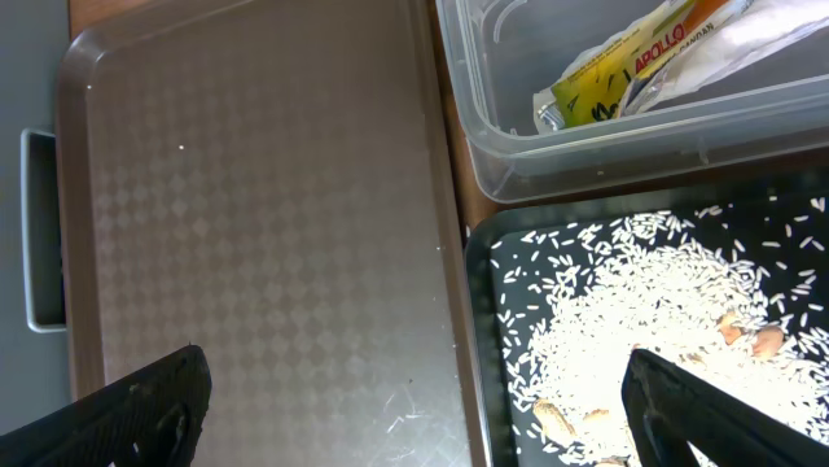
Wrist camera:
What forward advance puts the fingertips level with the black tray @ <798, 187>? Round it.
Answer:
13 centimetres.
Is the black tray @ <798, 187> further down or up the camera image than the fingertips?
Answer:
Up.
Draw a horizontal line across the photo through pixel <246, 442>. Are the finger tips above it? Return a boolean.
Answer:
True.
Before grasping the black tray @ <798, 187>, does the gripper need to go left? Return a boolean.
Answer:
False
